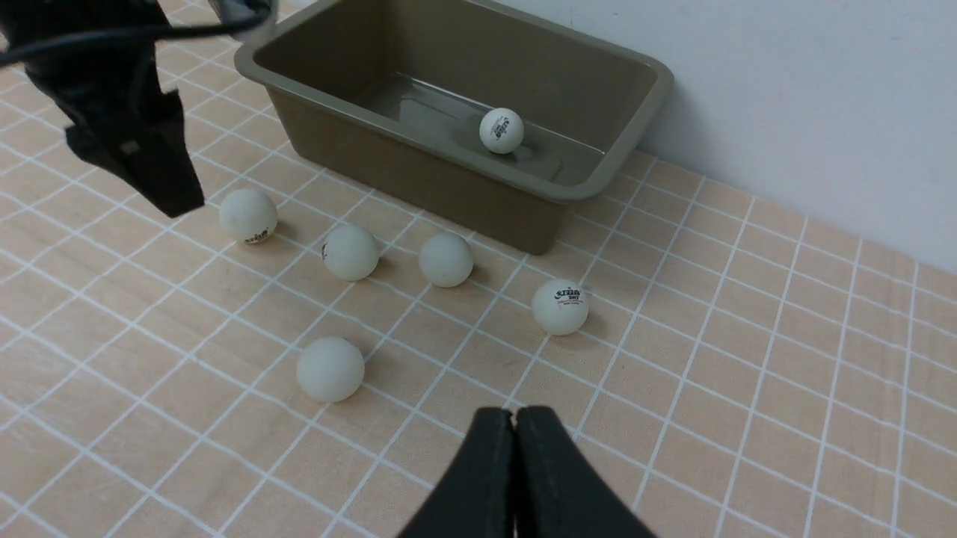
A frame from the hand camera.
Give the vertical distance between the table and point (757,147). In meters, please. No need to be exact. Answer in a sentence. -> Its height is 0.04 meters.
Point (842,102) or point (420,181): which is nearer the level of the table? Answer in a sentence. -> It's point (420,181).
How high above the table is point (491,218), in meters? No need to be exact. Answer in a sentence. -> It's 0.03 meters up.
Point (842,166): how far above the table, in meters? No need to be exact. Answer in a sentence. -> It's 0.05 meters up.
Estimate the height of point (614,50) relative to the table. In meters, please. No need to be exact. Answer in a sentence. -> Its height is 0.09 meters.
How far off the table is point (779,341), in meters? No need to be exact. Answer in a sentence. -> It's 0.00 meters up.
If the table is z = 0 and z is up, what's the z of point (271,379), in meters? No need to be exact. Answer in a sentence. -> It's 0.00 meters up.
